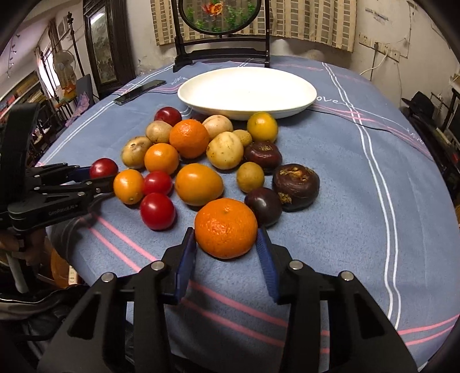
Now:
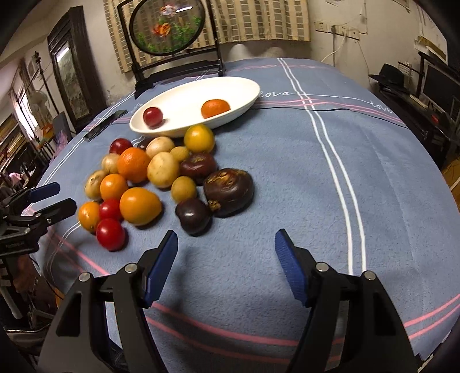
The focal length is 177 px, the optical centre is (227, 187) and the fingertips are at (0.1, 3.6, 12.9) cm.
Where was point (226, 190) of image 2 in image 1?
[300, 186]
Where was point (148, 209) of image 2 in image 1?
[211, 189]
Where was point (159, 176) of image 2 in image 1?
[225, 156]
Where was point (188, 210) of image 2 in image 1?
[263, 199]
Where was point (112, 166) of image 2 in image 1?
[161, 134]
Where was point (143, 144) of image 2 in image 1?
[196, 118]
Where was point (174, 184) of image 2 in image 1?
[244, 169]
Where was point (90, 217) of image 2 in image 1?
[129, 187]
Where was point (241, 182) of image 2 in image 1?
[313, 181]
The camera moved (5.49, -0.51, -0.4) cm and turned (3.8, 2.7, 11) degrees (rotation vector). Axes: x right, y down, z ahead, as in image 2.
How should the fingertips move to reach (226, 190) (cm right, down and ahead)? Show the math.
In image 1: (300, 186)
Lens distortion: small
With the camera's turn undone = (300, 186) rotated by (-3.8, -2.7, -11) degrees = (290, 185)
Disparity in x = 290 − 226 = 64 px
Pixels from centre = 290 − 227 = 63 px
Depth = (focal length × move right − pixels from centre × move ahead) ÷ disparity = (177 × 5.49 − 63 × (-0.4)) ÷ 64 = (971.73 − (-25.2)) ÷ 64 = 996.93 ÷ 64 = 15.6 cm
Right of the camera = (x − centre x) × depth ÷ focal length = (226 − 227) × 15.6 ÷ 177 = -0.1 cm
Down from the camera = (y − centre y) × depth ÷ focal length = (190 − 187) × 15.6 ÷ 177 = 0.3 cm
From the fingertips = (right, down, depth) − fingertips = (-0.1, 0.3, 15.6) − (0.1, 3.6, 12.9) = (-0.2, -3.3, 2.7) cm
Between the fingers? no
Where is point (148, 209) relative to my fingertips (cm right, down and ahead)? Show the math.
In image 1: (211, 189)
Lens distortion: too large to triangulate
Depth by eye ≈ 14.9 cm
Right of the camera ≈ -7.2 cm
Down from the camera ≈ 2.0 cm
From the fingertips = (right, down, depth) − fingertips = (-7.2, 2.0, 14.9) − (0.1, 3.6, 12.9) = (-7.3, -1.6, 2.0) cm
Between the fingers? no
